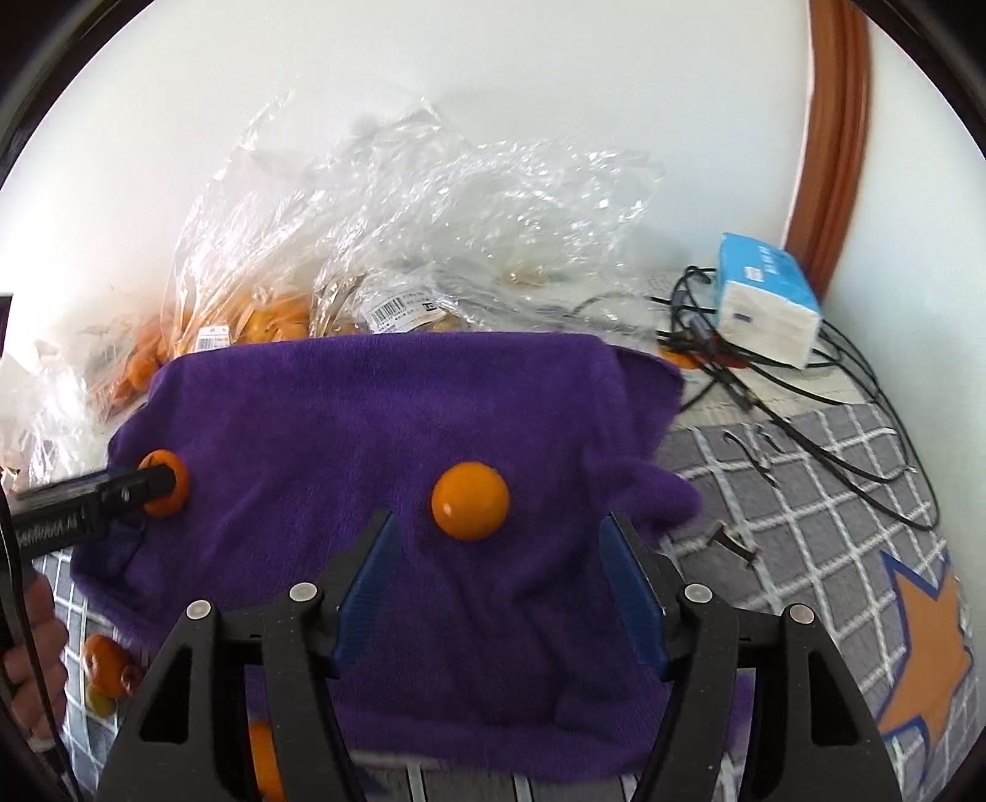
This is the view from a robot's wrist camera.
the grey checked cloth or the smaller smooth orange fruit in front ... smaller smooth orange fruit
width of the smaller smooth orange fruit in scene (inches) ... 1.4
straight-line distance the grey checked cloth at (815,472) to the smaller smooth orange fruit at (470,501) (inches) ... 8.6
